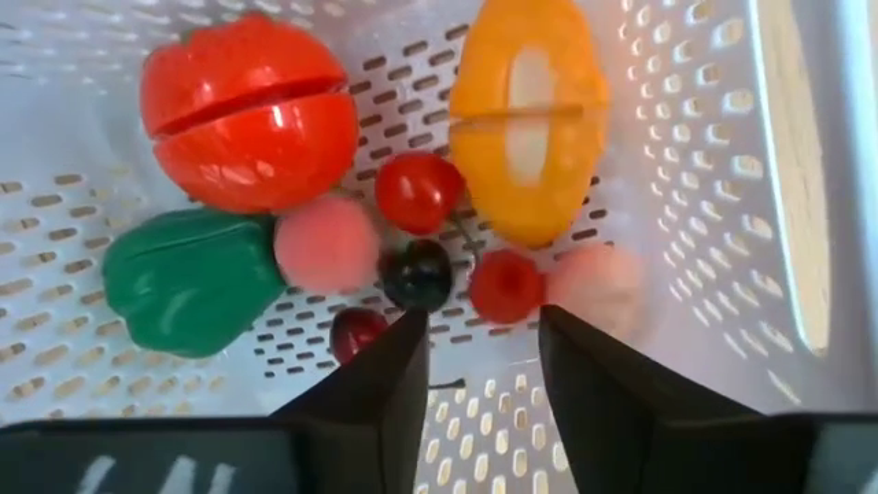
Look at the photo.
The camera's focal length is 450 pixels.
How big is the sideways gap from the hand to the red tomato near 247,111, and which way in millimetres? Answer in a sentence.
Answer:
It comes to 59 mm left.
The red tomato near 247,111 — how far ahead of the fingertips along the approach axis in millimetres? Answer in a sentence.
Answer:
The red tomato near 247,111 is 16 mm ahead.
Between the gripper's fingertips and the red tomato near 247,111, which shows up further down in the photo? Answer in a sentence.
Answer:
In the photo, the gripper's fingertips appear further down.
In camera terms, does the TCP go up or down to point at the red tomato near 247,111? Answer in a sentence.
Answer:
Head up to aim at the red tomato near 247,111.
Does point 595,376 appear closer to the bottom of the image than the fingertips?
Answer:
Yes.
